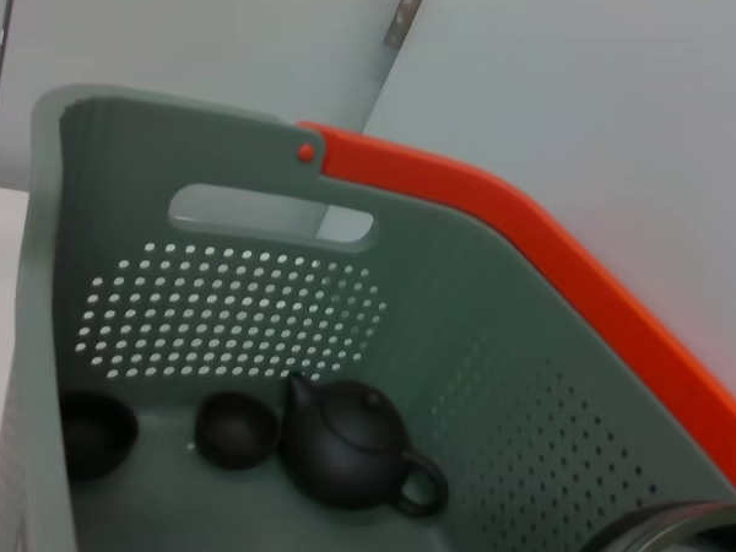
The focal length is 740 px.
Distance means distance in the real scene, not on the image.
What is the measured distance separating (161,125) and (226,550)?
20.6 centimetres

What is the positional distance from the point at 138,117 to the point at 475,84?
0.271 meters

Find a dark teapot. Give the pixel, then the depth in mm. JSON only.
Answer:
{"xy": [351, 456], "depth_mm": 397}

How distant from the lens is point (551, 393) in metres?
0.372

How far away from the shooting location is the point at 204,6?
1.696 ft

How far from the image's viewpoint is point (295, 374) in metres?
0.435

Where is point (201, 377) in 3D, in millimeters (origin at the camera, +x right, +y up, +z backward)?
(-92, -56, -413)

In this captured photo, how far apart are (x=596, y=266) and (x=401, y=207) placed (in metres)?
0.103

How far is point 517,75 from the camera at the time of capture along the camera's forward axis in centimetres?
47.1

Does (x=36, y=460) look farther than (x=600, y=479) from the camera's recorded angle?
No

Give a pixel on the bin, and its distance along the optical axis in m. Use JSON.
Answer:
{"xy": [493, 353], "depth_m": 0.407}

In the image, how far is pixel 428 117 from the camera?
0.554m

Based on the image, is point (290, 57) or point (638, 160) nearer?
point (638, 160)

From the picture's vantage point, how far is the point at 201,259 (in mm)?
370

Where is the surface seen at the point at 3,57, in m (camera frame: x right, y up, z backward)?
(-0.240, 0.144, -0.497)

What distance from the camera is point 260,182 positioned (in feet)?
1.165

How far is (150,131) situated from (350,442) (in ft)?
0.634

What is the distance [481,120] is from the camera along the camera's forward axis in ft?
1.637

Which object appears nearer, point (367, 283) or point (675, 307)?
point (675, 307)
